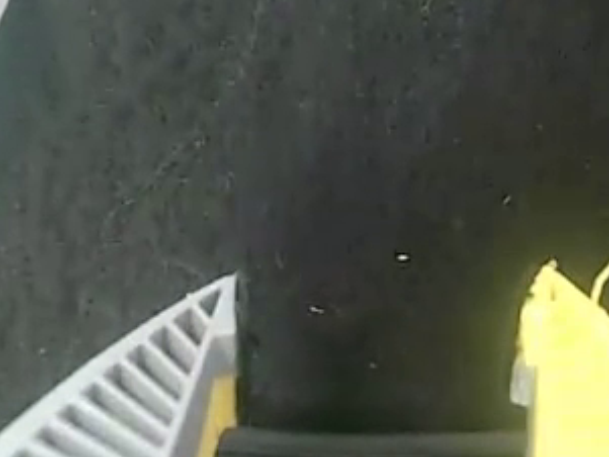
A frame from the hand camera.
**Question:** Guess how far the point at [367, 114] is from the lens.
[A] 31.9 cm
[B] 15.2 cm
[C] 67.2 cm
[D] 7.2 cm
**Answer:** [B] 15.2 cm

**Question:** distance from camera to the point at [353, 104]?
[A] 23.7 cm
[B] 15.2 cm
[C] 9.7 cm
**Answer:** [B] 15.2 cm

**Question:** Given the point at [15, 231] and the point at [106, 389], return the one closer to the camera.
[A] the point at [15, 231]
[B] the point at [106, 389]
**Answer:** [B] the point at [106, 389]

